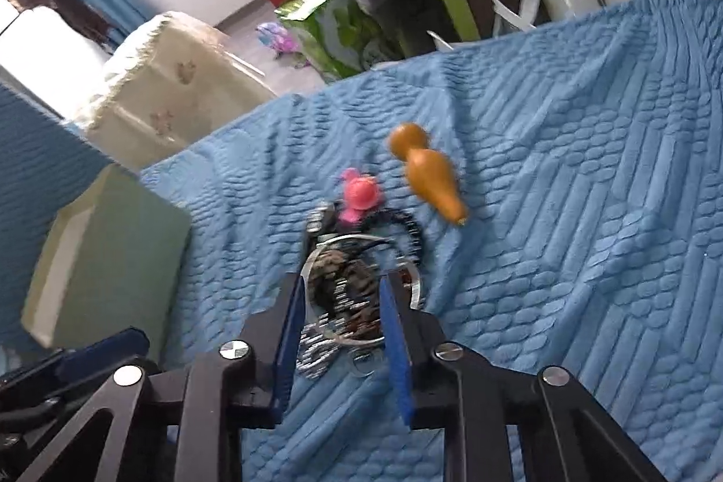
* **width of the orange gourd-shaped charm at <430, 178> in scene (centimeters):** 2.8
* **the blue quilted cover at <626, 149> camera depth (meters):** 0.167
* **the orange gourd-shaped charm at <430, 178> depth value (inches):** 8.1
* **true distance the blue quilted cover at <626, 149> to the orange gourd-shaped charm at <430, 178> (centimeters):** 13.3
